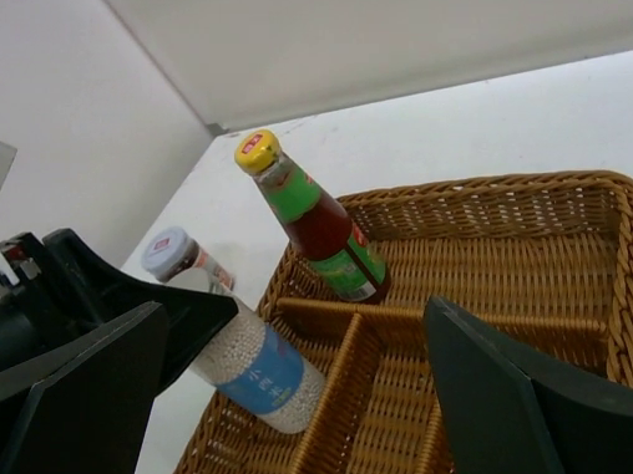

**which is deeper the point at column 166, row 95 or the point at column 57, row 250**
the point at column 166, row 95

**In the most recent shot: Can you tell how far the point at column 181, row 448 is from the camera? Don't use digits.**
forty-six centimetres

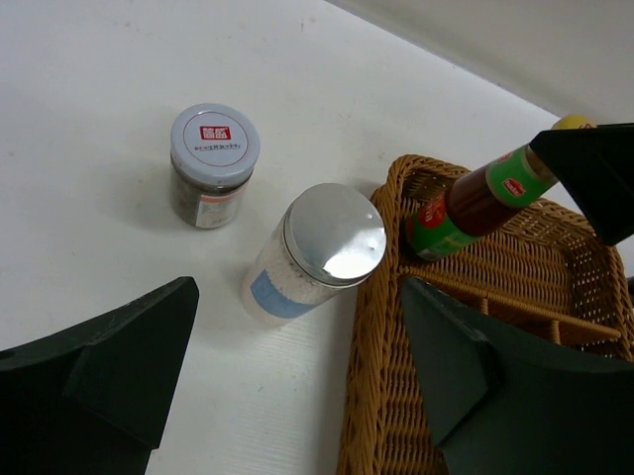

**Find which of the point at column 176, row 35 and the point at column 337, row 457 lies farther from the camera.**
the point at column 176, row 35

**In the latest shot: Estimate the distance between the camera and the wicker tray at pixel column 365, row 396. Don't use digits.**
twenty-nine centimetres

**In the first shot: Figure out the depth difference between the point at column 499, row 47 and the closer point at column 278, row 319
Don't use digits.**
fifteen centimetres

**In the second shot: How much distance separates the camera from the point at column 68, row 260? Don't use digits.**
twenty-nine centimetres

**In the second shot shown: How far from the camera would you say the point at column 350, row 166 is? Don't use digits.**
forty-two centimetres

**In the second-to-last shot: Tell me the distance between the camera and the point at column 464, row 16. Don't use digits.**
fifty-eight centimetres

